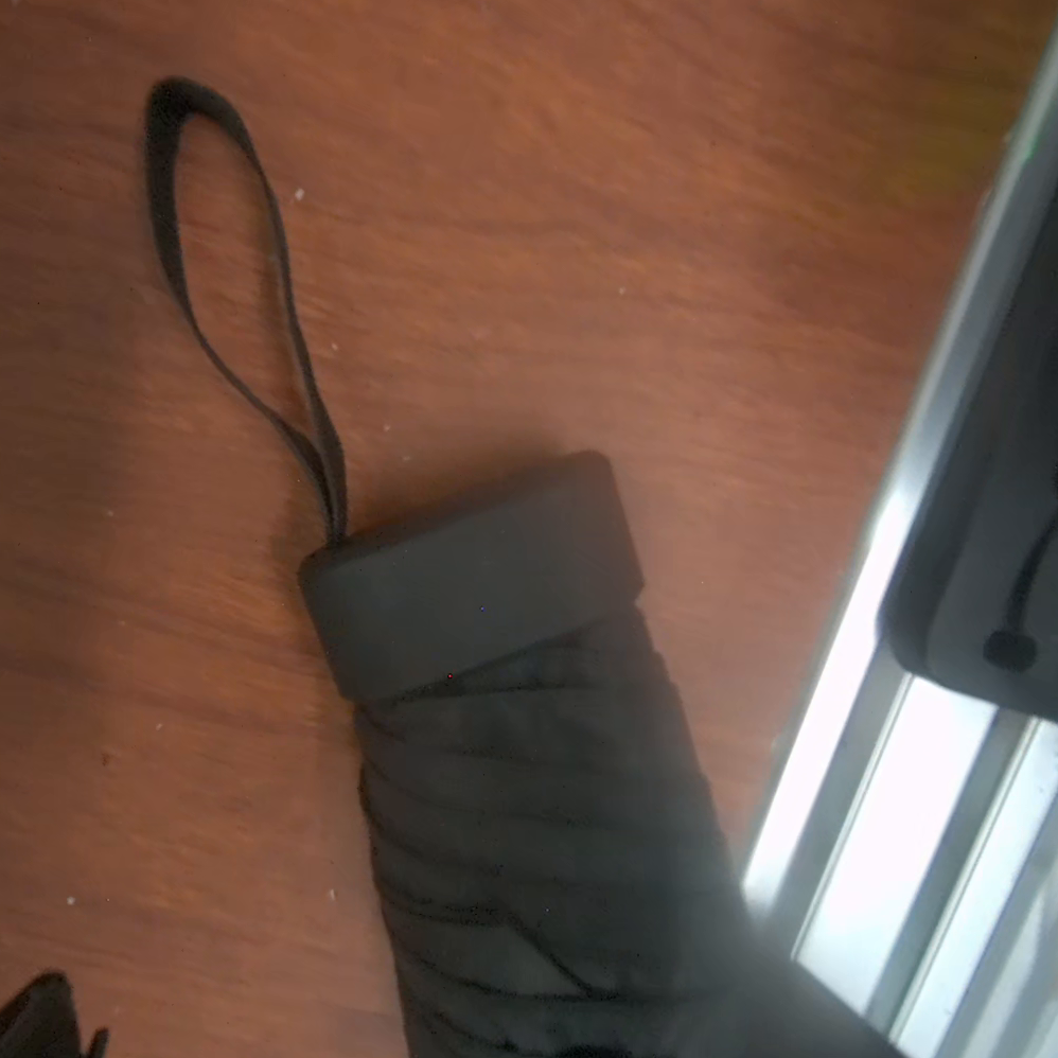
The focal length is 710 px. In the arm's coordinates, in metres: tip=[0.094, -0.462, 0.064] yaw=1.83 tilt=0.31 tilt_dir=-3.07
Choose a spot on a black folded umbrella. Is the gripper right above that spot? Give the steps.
Black folded umbrella: pixel (533, 810)
Going straight down, the gripper lands at: (417, 884)
Gap right in the image ≈ 0.020 m
Gap up in the image ≈ 0.012 m
Image right, in the arm's axes = (cos(yaw), sin(yaw)) = (cos(1.83), sin(1.83)) = (-0.256, 0.967)
Image up, in the arm's axes = (-sin(yaw), cos(yaw)) = (-0.967, -0.256)
Move = gap right · image right + gap up · image up = 0.020 · (-0.256, 0.967) + 0.012 · (-0.967, -0.256) = (-0.017, 0.016) m
Goal = tip + move = (0.094, -0.462) + (-0.017, 0.016) = (0.077, -0.446) m
Distance to move = √((-0.017)² + 0.016²) = 0.023 m
Lined up (within 0.02 m)? 0.023 ≥ 0.02, so no
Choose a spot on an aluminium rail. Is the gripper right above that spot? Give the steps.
Aluminium rail: pixel (842, 810)
Going straight down, the gripper lands at: (417, 884)
Gap right in the image ≈ 0.090 m
Gap up in the image ≈ -0.003 m
Image right, in the arm's axes = (cos(yaw), sin(yaw)) = (cos(1.83), sin(1.83)) = (-0.256, 0.967)
Image up, in the arm's axes = (-sin(yaw), cos(yaw)) = (-0.967, -0.256)
Move = gap right · image right + gap up · image up = 0.090 · (-0.256, 0.967) + (-0.003) · (-0.967, -0.256) = (-0.020, 0.088) m
Goal = tip + move = (0.094, -0.462) + (-0.020, 0.088) = (0.074, -0.374) m
Distance to move = √((-0.020)² + 0.088²) = 0.090 m
Lined up (within 0.02 m)? 0.090 ≥ 0.02, so no
